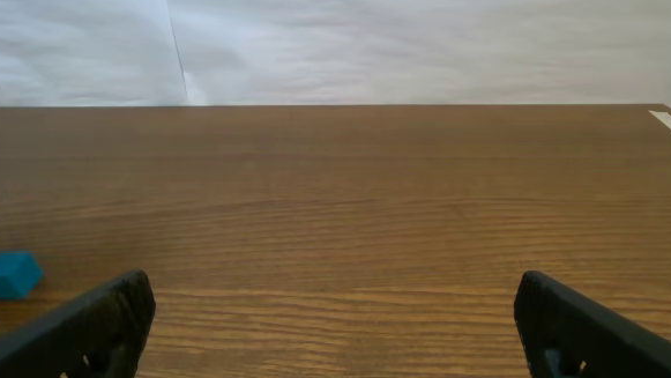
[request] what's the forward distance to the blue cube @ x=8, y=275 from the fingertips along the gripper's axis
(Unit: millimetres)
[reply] around 143 millimetres
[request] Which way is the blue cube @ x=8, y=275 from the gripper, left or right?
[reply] left
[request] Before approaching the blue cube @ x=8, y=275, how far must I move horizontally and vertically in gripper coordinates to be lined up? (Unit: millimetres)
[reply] left: 257 millimetres, down: 136 millimetres
